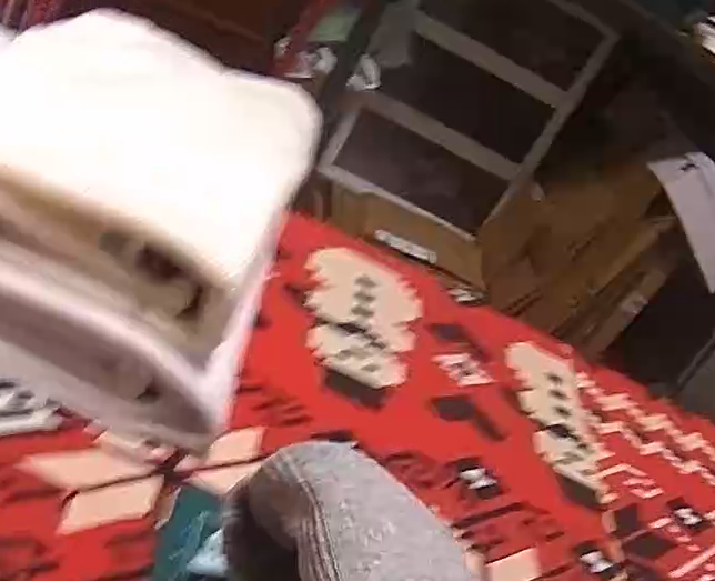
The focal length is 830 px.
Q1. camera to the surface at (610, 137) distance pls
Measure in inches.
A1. 68.9 in from the camera.

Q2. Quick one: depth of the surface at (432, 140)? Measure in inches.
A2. 74.2 in or so.

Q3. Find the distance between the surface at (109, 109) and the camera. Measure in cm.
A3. It's about 32.3 cm away.

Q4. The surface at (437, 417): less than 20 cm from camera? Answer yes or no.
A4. No.

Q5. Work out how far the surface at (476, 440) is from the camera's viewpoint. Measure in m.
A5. The surface at (476, 440) sits about 0.394 m away.

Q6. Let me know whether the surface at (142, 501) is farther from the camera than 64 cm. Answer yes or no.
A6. No.

